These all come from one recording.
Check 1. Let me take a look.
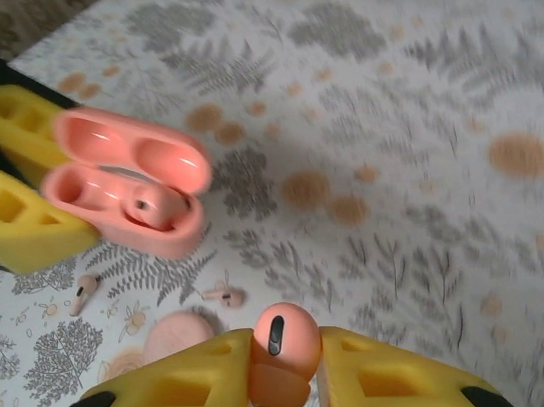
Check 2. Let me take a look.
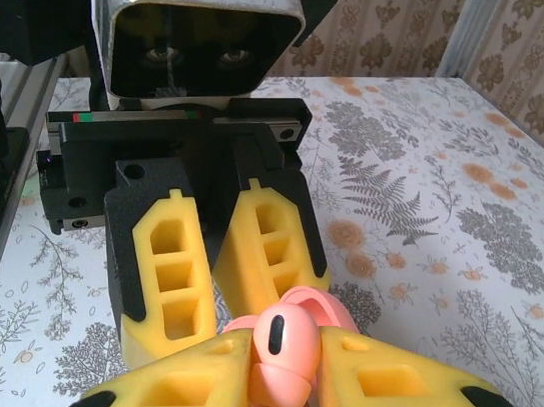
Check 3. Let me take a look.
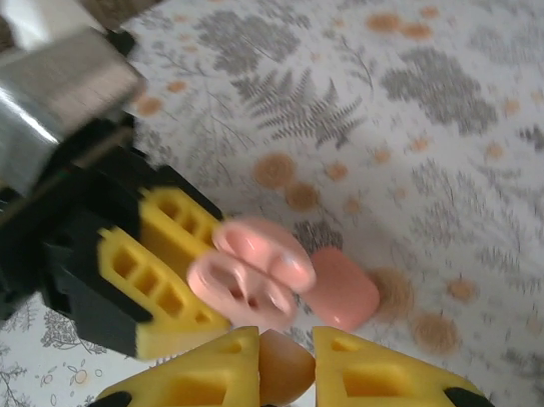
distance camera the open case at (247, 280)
Around 0.164 m.
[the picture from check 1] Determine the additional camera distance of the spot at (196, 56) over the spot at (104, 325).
The spot at (196, 56) is 0.168 m farther back.
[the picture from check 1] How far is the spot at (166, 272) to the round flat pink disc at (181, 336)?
Somewhere around 0.067 m.
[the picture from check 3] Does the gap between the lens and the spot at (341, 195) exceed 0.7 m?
no
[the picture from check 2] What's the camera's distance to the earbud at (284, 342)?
It's about 0.080 m away.
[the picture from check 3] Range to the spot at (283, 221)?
About 0.330 m.
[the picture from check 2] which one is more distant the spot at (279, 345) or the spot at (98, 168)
That's the spot at (98, 168).
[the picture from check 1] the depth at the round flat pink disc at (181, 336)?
Approximately 0.265 m.
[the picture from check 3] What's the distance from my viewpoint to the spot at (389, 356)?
That's 0.074 m.
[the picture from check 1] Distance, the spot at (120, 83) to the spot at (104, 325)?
Looks like 0.301 m.
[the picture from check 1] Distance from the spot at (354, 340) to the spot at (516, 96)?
Estimated: 0.345 m.
